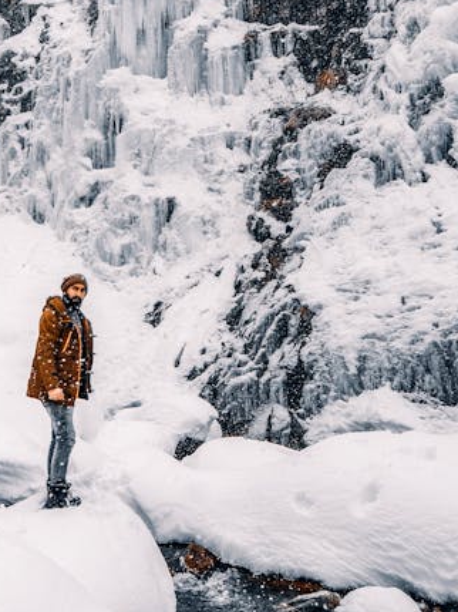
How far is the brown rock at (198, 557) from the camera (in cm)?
473.8
